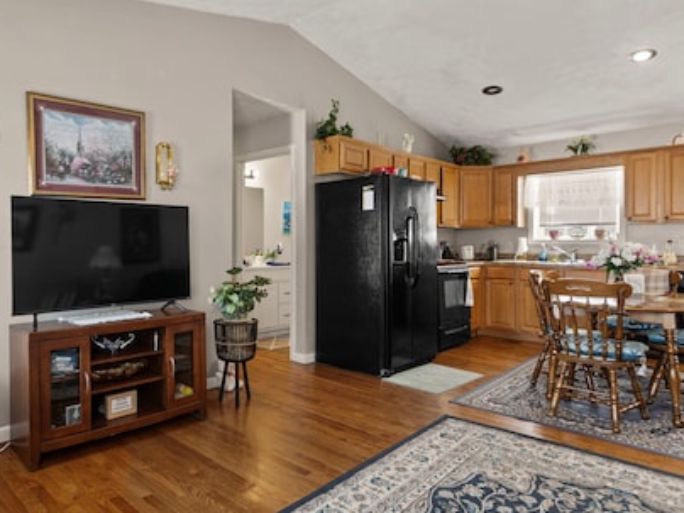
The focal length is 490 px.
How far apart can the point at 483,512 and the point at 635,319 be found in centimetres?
204

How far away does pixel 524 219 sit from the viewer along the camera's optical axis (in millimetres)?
6637

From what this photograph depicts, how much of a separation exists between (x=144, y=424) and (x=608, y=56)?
15.4ft

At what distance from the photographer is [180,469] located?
249 cm

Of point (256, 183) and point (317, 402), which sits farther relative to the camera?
point (256, 183)

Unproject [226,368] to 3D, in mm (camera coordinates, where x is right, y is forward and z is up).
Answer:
(-898, 3630, -853)

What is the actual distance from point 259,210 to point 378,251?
8.61 ft

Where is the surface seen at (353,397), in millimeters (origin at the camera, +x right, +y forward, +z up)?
(60, 3786, -1076)

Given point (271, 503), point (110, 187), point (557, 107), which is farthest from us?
point (557, 107)

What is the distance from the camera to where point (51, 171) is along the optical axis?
9.19ft

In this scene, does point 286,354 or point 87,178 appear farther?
point 286,354

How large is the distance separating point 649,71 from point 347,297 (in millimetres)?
3308

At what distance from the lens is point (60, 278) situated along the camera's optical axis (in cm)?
271

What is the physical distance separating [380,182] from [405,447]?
230cm

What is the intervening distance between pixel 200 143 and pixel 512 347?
4.13 metres

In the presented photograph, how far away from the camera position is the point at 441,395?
3.92m

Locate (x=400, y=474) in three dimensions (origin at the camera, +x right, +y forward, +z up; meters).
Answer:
(0.28, 2.54, -1.11)

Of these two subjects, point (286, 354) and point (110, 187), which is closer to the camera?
point (110, 187)

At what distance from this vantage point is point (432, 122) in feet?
20.4

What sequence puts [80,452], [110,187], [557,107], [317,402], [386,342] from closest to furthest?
[80,452]
[110,187]
[317,402]
[386,342]
[557,107]

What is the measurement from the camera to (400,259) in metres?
4.57

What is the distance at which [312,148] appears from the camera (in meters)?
4.74

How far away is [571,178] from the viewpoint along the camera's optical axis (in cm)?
641
